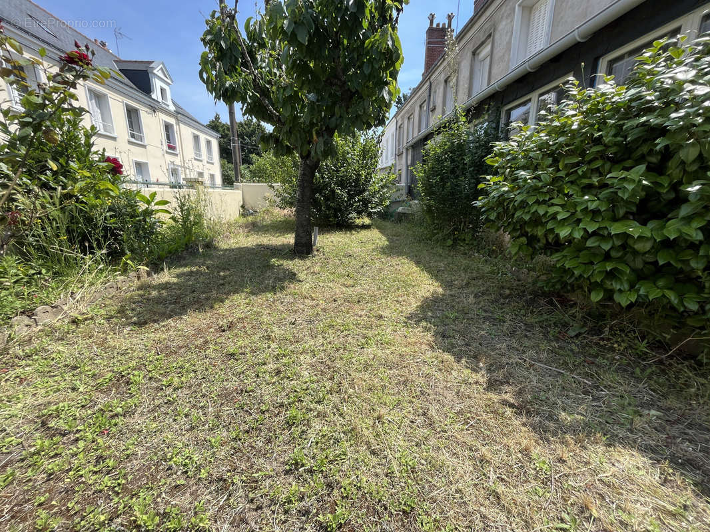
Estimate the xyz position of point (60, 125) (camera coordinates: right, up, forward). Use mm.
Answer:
(-2399, 1149, 2213)

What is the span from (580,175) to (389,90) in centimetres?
248

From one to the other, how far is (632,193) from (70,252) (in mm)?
4878

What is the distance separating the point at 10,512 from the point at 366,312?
2343 millimetres

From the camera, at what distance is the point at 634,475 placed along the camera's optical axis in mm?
1265

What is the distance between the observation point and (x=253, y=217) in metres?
8.91

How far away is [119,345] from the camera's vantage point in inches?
84.7

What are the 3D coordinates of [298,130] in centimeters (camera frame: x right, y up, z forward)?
(-80, 193, 384)

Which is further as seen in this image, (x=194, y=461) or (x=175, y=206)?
(x=175, y=206)

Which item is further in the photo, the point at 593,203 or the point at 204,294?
the point at 204,294

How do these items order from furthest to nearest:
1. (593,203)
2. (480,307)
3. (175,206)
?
(175,206) → (480,307) → (593,203)

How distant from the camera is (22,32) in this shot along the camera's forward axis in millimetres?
7410

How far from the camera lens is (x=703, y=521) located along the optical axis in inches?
42.8

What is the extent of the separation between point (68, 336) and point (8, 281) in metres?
0.63

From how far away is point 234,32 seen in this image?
356cm

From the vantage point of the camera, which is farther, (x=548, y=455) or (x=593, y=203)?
(x=593, y=203)

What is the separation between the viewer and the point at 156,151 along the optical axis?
1285 cm

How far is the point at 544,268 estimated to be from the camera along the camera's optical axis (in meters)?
3.03

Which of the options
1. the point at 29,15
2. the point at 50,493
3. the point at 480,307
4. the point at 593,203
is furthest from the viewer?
the point at 29,15

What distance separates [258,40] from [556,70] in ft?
15.5

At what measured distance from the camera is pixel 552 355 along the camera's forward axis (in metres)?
2.15

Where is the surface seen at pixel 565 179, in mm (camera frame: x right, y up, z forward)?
(1779, 730, 2297)

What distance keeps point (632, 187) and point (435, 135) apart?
481 cm
